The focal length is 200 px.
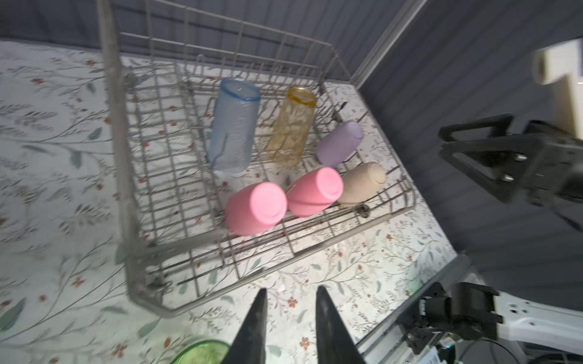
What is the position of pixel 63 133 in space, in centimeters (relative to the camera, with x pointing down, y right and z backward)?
(-7.7, -39.0, -34.9)

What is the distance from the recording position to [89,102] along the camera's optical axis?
390mm

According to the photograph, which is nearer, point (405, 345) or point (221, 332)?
point (221, 332)

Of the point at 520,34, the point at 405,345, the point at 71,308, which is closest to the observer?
the point at 71,308

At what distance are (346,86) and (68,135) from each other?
84.2cm

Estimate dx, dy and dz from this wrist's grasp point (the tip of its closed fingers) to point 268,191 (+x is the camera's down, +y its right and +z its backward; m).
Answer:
(-0.036, -0.034, -0.205)

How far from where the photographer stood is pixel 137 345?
27.5cm

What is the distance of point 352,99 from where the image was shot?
32.06 inches

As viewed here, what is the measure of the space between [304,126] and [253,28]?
14.08 inches

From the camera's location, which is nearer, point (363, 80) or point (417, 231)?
point (417, 231)

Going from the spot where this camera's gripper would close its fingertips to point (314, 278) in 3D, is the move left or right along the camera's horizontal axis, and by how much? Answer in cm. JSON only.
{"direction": "right", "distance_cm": 4.8}

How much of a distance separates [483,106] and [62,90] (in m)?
0.999

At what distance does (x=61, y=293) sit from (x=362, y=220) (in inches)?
22.38

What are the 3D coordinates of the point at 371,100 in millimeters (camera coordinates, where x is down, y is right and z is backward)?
(-326, 345, -877)

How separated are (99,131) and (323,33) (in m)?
0.652

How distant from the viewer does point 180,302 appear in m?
0.313

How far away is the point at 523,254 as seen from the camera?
0.564 m

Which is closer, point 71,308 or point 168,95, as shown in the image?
point 71,308

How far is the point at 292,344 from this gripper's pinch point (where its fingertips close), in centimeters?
33.3

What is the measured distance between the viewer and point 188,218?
370 millimetres

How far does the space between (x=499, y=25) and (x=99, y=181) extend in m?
0.967

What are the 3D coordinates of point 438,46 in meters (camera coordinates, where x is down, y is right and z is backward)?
(-0.405, 0.470, -0.651)

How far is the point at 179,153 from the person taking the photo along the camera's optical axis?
1.359 feet

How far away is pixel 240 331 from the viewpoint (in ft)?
0.226

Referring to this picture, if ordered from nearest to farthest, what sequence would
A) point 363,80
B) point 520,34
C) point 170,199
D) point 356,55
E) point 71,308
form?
point 71,308 → point 170,199 → point 520,34 → point 356,55 → point 363,80

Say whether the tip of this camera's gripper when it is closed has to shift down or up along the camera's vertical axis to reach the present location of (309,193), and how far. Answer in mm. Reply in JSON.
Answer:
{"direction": "up", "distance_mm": 30}

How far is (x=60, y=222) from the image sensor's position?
29.7cm
